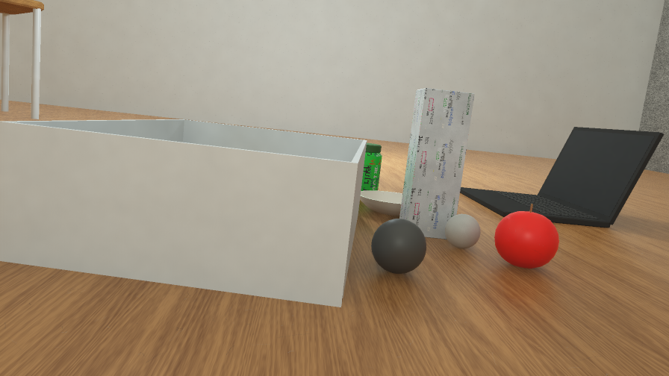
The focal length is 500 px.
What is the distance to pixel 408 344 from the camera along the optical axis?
35.8cm

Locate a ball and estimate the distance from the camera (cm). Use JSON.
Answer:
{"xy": [399, 246], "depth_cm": 49.1}

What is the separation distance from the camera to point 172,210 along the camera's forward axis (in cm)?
41.3

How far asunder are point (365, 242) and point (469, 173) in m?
1.198

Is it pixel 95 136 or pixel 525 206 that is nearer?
pixel 95 136

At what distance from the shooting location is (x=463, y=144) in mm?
679

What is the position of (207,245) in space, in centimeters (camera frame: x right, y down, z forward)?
(-10.5, 4.7, 41.4)

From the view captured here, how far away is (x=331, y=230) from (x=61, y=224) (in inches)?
9.01

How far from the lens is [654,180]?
2490 mm

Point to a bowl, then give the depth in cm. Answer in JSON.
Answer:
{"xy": [382, 205], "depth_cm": 80.2}

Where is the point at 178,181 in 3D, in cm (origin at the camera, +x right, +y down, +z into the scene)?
(-12.7, -0.5, 40.9)

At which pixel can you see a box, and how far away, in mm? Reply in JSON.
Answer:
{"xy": [436, 159], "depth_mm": 681}

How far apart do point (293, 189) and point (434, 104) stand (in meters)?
0.336

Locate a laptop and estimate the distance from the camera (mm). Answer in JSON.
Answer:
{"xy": [582, 178], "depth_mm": 1081}

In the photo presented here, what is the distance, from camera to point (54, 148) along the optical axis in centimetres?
41.4

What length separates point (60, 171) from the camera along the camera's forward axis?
41.6cm

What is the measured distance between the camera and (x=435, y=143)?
0.678 meters

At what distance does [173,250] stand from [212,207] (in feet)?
0.166

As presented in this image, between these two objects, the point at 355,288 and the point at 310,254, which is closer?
the point at 310,254

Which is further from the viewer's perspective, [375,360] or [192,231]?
[192,231]

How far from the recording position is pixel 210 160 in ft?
1.326
